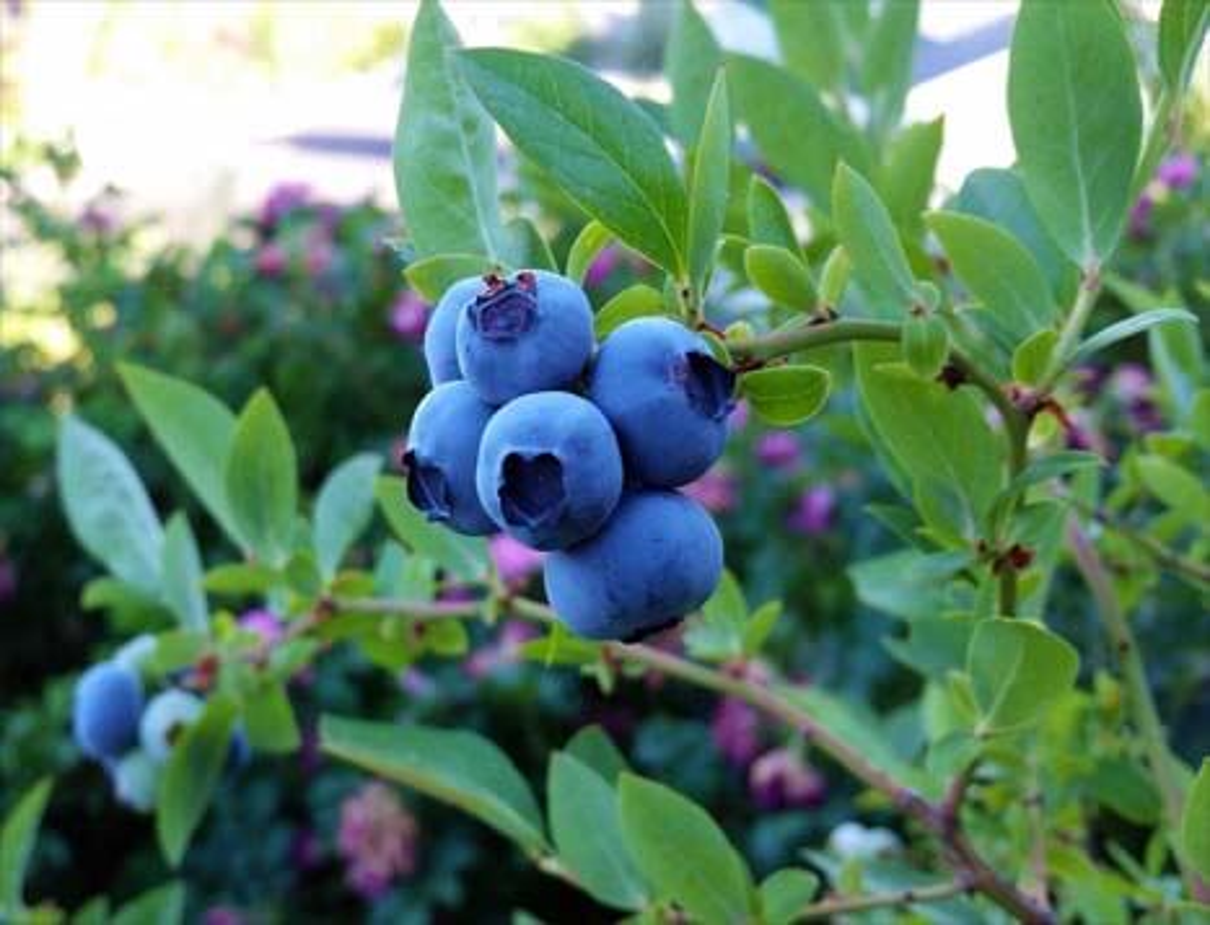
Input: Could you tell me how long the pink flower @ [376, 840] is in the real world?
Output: Probably 3.6 centimetres.
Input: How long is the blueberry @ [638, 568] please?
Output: Around 1.7 centimetres long.
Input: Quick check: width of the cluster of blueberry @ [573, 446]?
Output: I'd put it at 2.8 centimetres.
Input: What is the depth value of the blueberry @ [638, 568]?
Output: It's 22.9 centimetres away.
